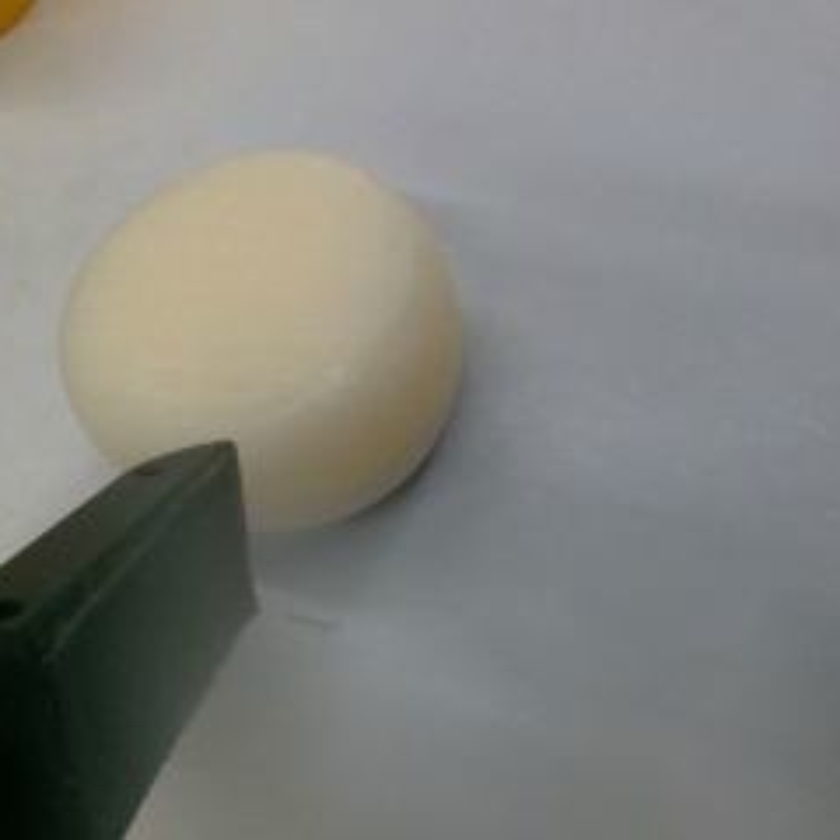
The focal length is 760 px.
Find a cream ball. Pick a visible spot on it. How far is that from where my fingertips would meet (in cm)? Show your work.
Where the fingertips would meet: at (591, 463), depth ≈ 11.2 cm
Cream ball: at (260, 330), depth ≈ 12.0 cm
Forward = object depth - fingertip depth = 12.0 - 11.2 = 0.8 cm
Right of the fingertips ≈ -5.2 cm
Down from the fingertips ≈ -2.1 cm
Straight-line distance = √(forward² + right² + down²) = √(0.8² + (-5.2)² + (-2.1)²) = 5.7 cm
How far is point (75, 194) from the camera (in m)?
0.188
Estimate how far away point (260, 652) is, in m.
0.136
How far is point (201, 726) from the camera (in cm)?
13.2
